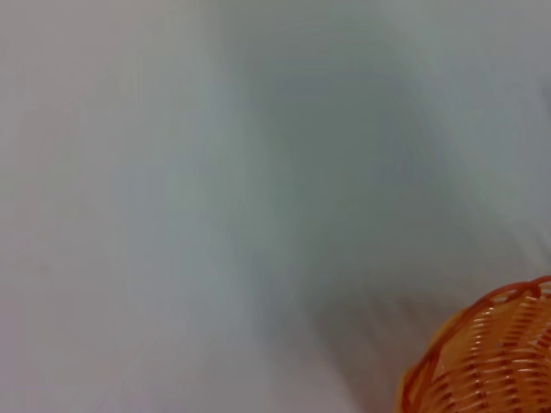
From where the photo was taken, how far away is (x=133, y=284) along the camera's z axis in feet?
0.745

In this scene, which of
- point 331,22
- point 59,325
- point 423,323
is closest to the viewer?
point 59,325

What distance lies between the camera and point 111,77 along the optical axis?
255 mm

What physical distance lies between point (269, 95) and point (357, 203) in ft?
0.238

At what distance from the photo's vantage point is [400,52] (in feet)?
1.012

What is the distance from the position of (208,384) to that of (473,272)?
148 millimetres

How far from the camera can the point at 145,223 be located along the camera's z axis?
23.7 centimetres

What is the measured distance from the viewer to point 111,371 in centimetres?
21.4

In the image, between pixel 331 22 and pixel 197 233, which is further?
pixel 331 22

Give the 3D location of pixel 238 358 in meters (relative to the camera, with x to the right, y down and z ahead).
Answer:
(-0.013, 0.065, 0.230)

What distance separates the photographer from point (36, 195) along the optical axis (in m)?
0.228

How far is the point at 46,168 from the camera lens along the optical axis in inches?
9.18

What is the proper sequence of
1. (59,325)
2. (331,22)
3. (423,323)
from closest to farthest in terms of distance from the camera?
(59,325)
(423,323)
(331,22)

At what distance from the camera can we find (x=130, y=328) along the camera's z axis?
0.726ft

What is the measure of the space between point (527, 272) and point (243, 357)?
0.163 metres

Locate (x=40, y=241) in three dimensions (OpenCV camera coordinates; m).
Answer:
(-0.096, 0.014, 0.223)

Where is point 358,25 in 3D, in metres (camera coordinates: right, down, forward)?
(0.052, -0.107, 0.306)

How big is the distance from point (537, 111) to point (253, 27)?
0.181m

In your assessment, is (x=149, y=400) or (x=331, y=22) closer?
(x=149, y=400)

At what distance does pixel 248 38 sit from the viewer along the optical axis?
0.928 ft

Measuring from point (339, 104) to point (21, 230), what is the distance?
0.169m

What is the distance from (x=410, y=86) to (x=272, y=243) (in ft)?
0.422

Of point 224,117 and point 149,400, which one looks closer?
point 149,400
